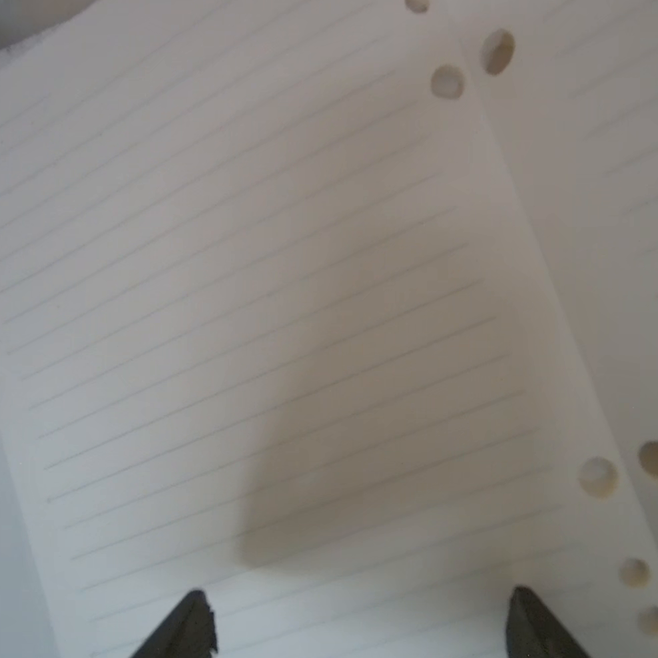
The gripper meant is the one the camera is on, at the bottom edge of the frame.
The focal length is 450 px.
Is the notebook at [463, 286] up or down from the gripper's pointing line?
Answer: up
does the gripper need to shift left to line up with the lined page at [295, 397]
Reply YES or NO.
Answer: YES
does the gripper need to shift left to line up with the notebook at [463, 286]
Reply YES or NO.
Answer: NO
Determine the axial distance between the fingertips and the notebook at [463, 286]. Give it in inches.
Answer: 1.4 inches
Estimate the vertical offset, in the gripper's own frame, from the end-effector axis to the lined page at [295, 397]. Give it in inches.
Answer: 1.3 inches up
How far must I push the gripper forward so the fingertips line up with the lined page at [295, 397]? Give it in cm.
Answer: 3.2 centimetres
